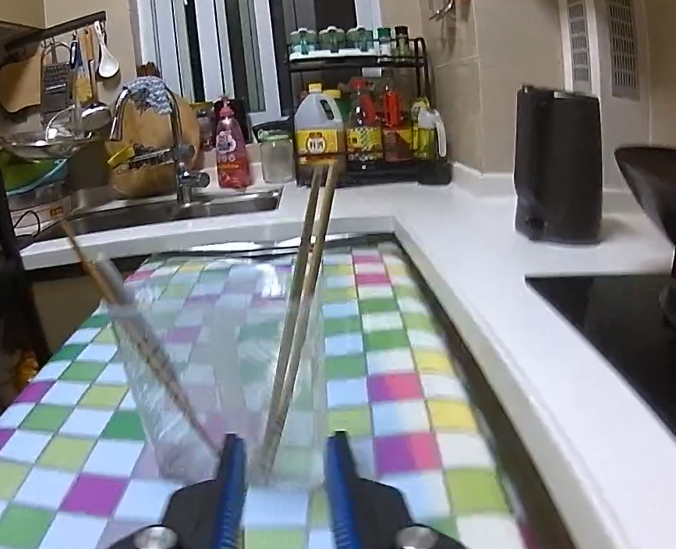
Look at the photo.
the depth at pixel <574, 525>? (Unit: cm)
24.7 cm or so.
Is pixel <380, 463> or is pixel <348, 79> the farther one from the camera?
I'd go with pixel <348, 79>.
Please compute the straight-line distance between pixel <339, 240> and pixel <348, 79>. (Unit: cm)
Around 65.1 cm, point to point.
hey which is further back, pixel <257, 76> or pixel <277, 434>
My answer is pixel <257, 76>.
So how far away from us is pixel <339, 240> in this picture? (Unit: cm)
Close to 94.0 cm.
